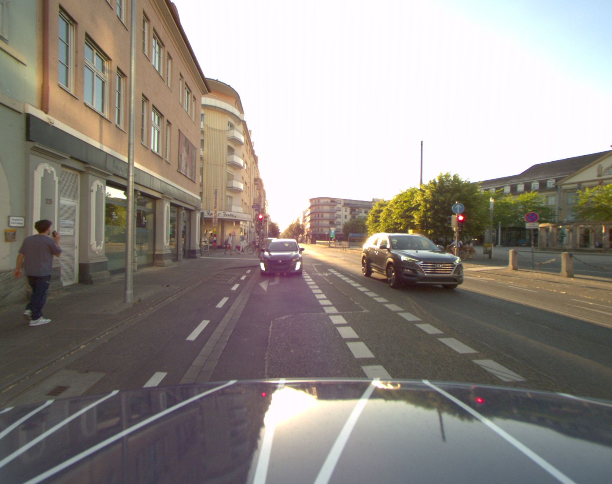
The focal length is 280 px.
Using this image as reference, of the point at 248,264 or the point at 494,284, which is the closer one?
the point at 494,284

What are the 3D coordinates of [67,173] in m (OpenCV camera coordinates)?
(-5.97, -1.71, 6.42)

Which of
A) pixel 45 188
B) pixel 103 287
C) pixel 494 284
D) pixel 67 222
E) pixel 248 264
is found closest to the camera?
pixel 45 188

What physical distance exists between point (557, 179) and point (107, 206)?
364 ft

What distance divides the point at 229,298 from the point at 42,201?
470cm

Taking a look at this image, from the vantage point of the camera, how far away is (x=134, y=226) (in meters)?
9.72

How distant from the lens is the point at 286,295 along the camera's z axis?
801 centimetres

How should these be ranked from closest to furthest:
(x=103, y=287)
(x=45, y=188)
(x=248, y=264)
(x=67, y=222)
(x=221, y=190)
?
1. (x=45, y=188)
2. (x=67, y=222)
3. (x=103, y=287)
4. (x=248, y=264)
5. (x=221, y=190)

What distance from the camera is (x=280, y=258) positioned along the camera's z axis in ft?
37.2

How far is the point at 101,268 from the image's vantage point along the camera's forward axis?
24.8 ft

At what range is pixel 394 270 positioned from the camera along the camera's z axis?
824 centimetres

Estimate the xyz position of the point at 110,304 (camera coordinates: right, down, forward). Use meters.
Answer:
(-4.39, 1.39, 5.85)

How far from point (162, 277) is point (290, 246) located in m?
5.76

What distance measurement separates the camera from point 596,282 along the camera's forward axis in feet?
39.6

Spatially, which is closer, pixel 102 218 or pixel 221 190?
pixel 102 218

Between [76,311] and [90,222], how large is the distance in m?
2.85

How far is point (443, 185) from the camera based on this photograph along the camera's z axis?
24616 millimetres

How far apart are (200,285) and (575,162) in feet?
375

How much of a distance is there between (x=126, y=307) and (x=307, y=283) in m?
5.90

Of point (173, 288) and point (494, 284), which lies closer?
point (173, 288)

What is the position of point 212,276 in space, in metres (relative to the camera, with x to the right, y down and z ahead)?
(-3.75, 1.35, 10.78)

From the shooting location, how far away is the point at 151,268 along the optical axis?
11.3 meters

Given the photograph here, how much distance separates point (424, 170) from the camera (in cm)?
2738
